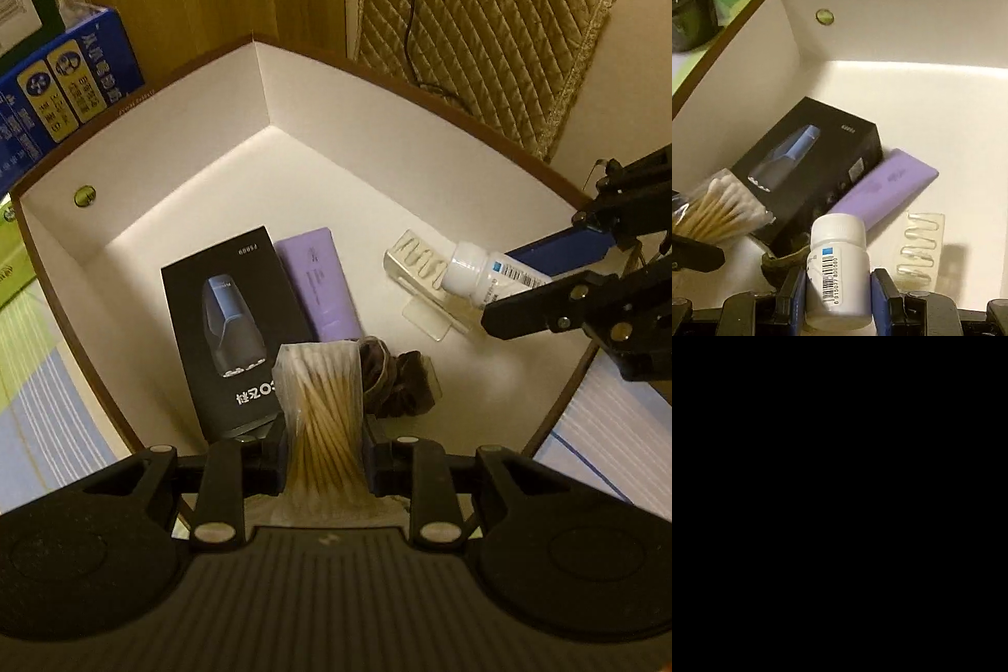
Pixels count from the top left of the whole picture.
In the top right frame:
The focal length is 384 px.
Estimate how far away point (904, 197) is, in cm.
29.3
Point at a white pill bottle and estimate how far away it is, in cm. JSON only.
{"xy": [839, 271], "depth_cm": 13.3}
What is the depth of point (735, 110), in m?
0.331
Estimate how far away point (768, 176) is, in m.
0.287
